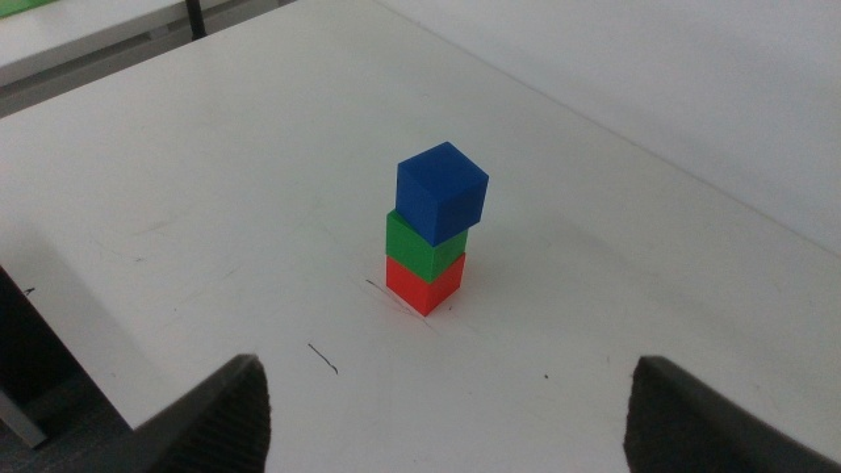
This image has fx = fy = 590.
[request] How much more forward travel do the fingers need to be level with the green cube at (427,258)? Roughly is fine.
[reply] The remaining forward travel before the fingers are even with the green cube at (427,258) is 341 mm.
